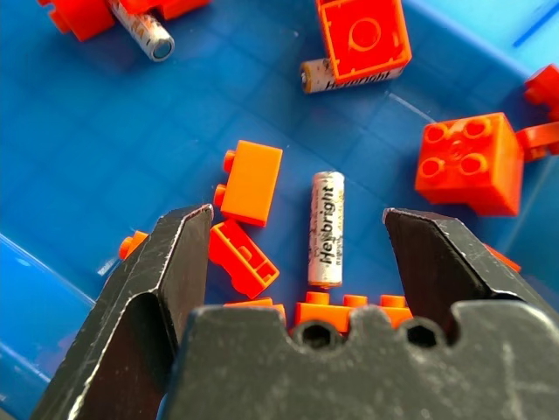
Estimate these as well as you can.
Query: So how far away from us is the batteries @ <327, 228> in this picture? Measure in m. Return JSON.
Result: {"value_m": 0.153}
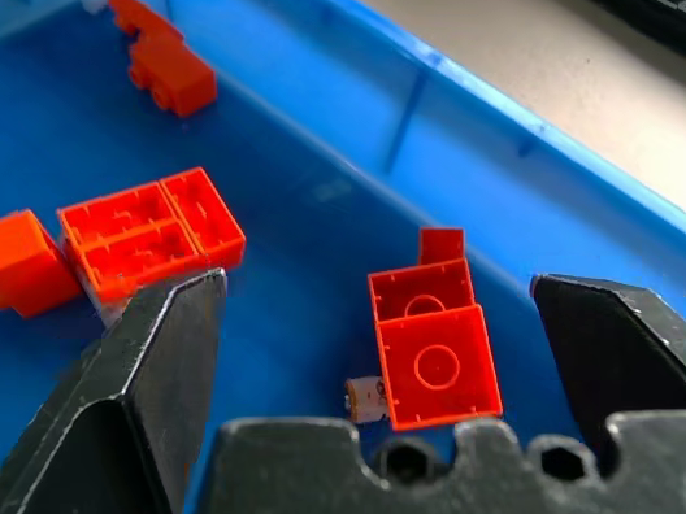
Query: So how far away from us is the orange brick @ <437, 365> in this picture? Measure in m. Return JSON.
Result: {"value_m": 0.146}
